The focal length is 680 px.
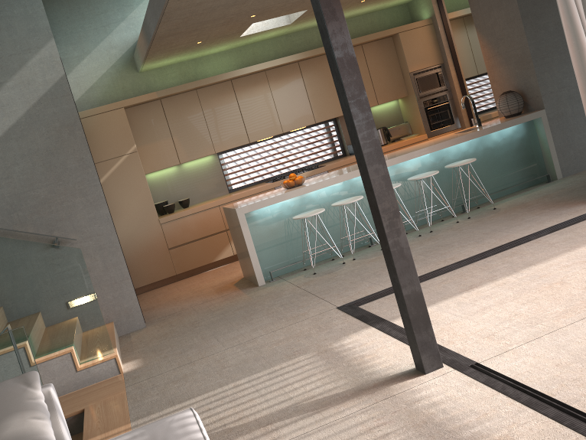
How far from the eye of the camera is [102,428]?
15.2 ft

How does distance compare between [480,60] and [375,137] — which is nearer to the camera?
[375,137]

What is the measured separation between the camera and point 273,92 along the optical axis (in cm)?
978

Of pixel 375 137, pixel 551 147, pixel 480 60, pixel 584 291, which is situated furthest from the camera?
pixel 480 60

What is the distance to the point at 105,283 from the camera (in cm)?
706

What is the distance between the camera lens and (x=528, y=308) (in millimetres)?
4577

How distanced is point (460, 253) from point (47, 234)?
13.5 ft

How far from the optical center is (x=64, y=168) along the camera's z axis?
6.88 metres

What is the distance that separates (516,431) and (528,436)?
70mm

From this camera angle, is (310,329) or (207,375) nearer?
(207,375)

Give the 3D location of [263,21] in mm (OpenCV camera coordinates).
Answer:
(-403, -2711, 9129)

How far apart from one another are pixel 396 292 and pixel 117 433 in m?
2.06

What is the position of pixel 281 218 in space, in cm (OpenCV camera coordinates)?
(-14, -2, 773)

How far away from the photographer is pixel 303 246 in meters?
7.82

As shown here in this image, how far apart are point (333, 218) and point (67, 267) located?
10.8 ft

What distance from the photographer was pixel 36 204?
6827 millimetres

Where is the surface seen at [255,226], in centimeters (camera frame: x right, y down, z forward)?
(-43, 8, 765)

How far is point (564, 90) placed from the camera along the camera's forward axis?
8510 millimetres

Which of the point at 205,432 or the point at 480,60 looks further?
the point at 480,60

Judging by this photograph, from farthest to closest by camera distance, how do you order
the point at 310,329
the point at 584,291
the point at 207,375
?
the point at 310,329 → the point at 207,375 → the point at 584,291

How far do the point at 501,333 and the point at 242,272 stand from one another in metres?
4.72

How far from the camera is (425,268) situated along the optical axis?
6220 mm

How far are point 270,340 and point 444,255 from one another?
2009mm
